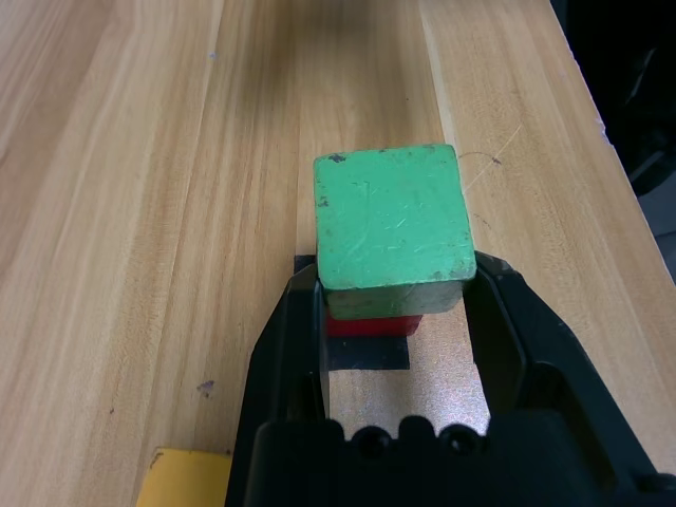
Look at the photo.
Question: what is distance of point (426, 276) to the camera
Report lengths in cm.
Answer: Along the camera's viewing axis, point (426, 276) is 11.1 cm out.

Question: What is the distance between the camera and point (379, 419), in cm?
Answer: Relative to the camera, point (379, 419) sits at a depth of 17.1 cm.

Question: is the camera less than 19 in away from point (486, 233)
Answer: Yes.

